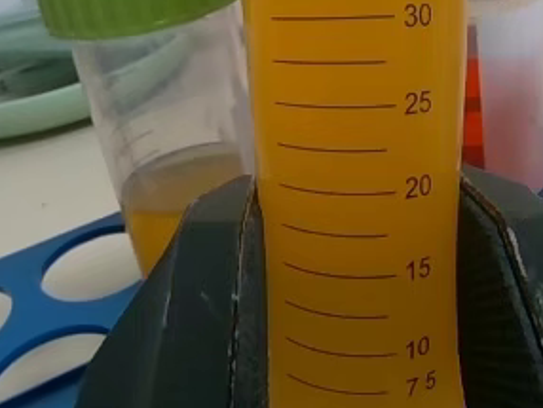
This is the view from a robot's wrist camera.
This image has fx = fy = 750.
Tell me how far into the scene the tall yellow test tube at (x=359, y=52) sits, measured from the camera. [inches] Tell me briefly. -> That's 3.0 in.
How far away does the surface at (x=111, y=48) sit from the point where this was shot? [inches] Tell me briefly. -> Approximately 4.9 in.
Distance of the surface at (x=306, y=315) from the lens? [inches] Tell me briefly. -> Close to 3.6 in.
Let me know the depth of the surface at (x=486, y=241). [inches] Tell me briefly. -> About 3.1 in from the camera.
What's the distance to the surface at (x=424, y=84) from the camera position? [inches] Tell me briefly. -> Depth: 3.1 in.
